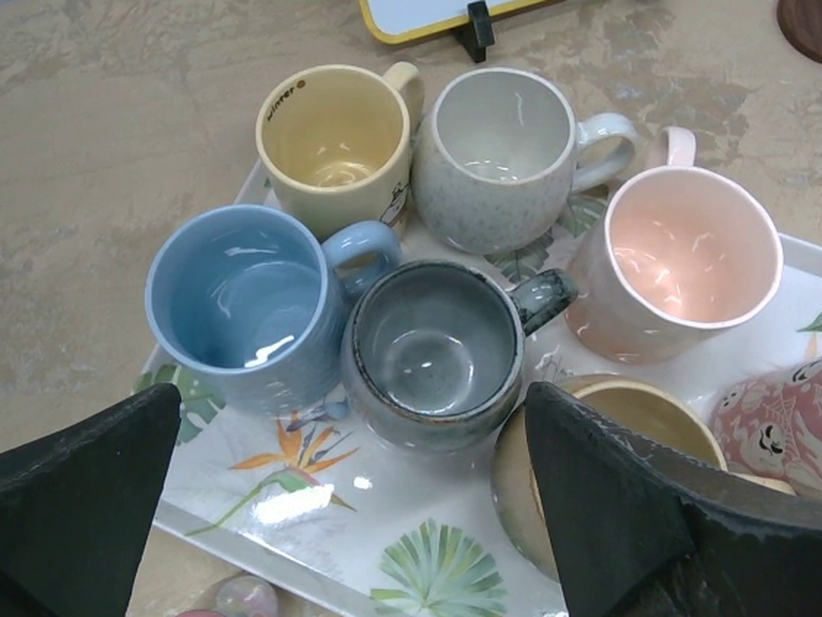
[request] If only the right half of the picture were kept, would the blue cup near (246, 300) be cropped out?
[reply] Yes.
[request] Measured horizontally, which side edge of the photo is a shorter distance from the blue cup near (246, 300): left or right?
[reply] Left.
